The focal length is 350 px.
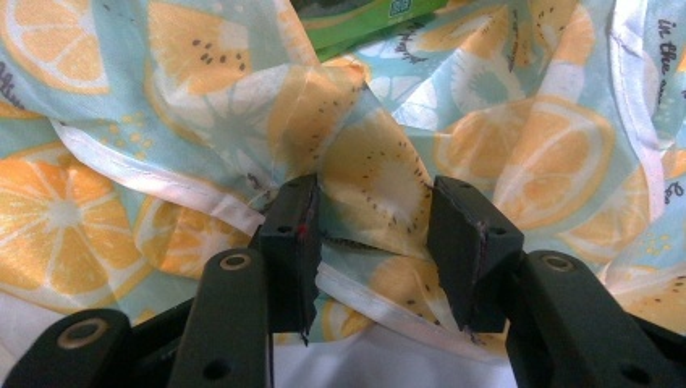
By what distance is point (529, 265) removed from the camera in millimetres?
69

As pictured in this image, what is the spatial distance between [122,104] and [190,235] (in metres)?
0.036

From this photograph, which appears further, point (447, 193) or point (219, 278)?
point (447, 193)

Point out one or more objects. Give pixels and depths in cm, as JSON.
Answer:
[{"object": "green box", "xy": [364, 20], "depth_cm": 15.8}, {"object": "fruit-print cloth bag", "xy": [162, 97], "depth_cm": 8.9}]

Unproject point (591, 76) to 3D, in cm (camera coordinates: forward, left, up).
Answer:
(12.1, -8.6, 4.1)

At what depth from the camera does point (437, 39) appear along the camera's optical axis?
0.163 meters

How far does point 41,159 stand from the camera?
85mm

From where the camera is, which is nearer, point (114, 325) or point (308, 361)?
point (114, 325)

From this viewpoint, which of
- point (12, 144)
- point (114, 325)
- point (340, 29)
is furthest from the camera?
point (340, 29)

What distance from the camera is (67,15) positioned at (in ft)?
0.258

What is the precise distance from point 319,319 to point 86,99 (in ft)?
0.261

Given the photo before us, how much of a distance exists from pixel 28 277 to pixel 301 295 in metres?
0.062

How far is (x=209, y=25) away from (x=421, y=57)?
0.311 feet

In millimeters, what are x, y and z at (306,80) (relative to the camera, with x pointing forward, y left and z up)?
(80, 8, 26)

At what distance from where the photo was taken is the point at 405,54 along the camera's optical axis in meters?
0.159

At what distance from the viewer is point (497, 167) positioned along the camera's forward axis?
4.76 inches

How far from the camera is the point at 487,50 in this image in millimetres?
155

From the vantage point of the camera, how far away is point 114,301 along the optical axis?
8.6 cm
